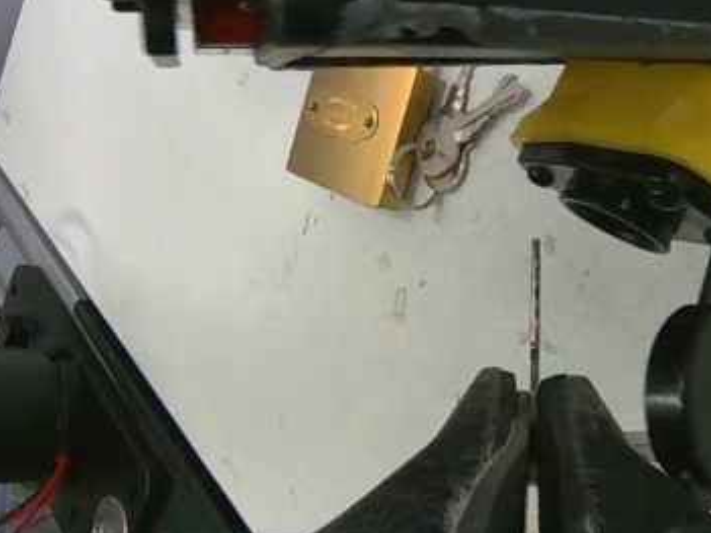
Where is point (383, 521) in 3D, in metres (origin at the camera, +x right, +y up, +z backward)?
(0.003, -0.024, -0.084)

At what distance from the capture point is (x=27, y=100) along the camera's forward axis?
22.79 inches

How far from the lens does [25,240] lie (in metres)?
0.541

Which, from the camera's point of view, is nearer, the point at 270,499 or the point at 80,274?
the point at 270,499

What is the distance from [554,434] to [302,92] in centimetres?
25.5

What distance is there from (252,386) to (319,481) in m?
0.055

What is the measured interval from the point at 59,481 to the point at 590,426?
374 millimetres

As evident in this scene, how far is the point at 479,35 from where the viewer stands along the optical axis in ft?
0.275

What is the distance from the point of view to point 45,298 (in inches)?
19.34

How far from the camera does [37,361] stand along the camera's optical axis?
44.6cm

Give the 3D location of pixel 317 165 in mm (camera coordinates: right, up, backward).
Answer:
(-11, 34, -304)

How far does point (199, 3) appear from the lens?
0.103 meters

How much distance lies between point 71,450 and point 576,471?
37.8 cm

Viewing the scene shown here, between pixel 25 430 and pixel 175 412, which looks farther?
pixel 25 430

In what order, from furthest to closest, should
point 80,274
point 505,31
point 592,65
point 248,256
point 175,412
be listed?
1. point 80,274
2. point 175,412
3. point 248,256
4. point 592,65
5. point 505,31

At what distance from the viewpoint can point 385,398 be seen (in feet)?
0.933

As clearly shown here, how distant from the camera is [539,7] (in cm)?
9.6

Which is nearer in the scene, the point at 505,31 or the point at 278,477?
the point at 505,31

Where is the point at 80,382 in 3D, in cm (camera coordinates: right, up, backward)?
(-12.2, -5.3, -43.8)

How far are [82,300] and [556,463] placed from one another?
1.336 feet

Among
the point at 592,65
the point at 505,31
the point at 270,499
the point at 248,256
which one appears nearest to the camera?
the point at 505,31

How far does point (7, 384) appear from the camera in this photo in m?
0.427

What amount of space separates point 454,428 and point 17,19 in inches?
24.43
